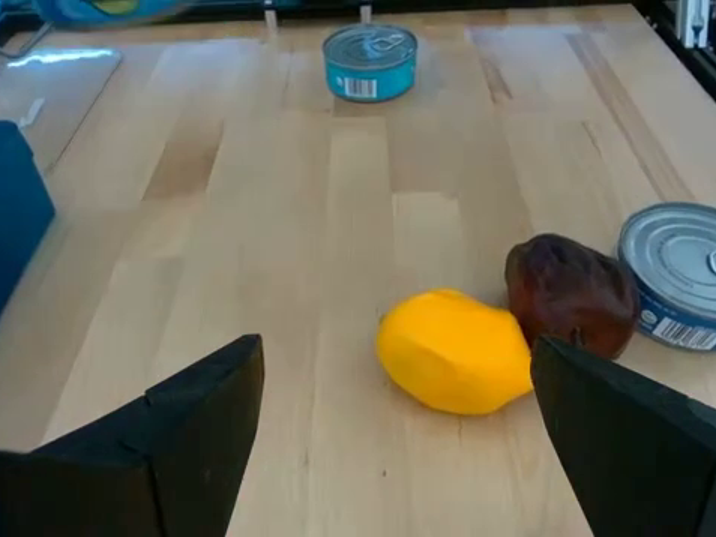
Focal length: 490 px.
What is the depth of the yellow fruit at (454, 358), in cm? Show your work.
Real size ≈ 5.9 cm
Endpoints: (435, 409), (477, 301)
Size in the image = √((477 - 435)² + (409 - 301)²) = 116 px
Distance from the camera = focal length · real size / size in the image = 490 · 5.9 / 116 = 24.9 cm
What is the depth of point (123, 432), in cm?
6.4
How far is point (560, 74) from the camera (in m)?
0.484
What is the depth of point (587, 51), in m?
0.513
